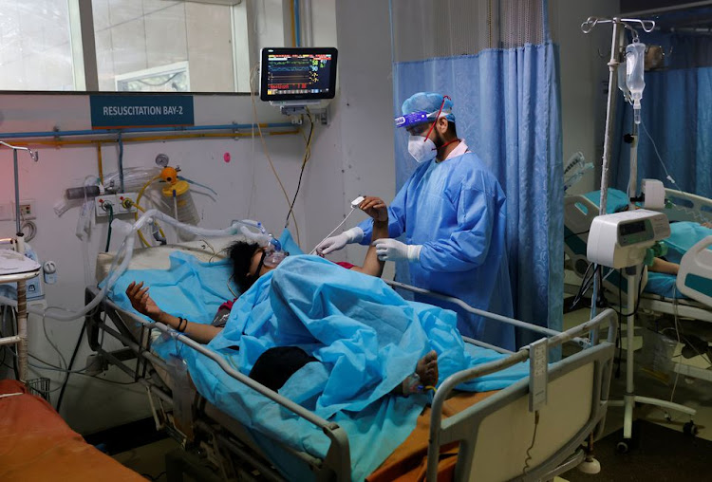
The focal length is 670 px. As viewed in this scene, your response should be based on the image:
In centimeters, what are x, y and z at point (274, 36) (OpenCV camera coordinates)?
(-49, -122, 401)

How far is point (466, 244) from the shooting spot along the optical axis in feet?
8.86

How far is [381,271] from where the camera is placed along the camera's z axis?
10.2 feet

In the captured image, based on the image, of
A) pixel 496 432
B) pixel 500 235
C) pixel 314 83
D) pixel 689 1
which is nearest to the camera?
pixel 496 432

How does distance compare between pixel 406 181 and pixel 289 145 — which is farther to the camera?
pixel 289 145

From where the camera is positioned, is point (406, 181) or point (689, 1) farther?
point (689, 1)

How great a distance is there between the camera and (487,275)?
9.42 ft

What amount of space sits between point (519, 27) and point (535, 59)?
164 millimetres

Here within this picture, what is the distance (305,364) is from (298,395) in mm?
124

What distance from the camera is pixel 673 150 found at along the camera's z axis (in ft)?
14.9

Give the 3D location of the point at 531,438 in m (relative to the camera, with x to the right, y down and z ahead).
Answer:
(0.49, 0.55, 1.86)

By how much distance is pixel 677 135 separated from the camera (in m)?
4.50

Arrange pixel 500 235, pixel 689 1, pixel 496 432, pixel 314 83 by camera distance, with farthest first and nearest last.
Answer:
pixel 689 1
pixel 314 83
pixel 500 235
pixel 496 432

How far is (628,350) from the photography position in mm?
3152

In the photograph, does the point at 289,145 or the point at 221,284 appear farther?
the point at 289,145

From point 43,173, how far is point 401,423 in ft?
7.32

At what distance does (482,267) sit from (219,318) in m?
1.13

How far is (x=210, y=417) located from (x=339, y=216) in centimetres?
195

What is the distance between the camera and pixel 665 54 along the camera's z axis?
14.6 feet

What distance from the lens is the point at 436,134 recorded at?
295cm

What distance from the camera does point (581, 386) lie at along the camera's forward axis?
201 centimetres

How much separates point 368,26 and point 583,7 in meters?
1.89

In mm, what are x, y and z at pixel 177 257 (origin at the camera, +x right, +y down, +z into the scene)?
(-841, 78, 3148)
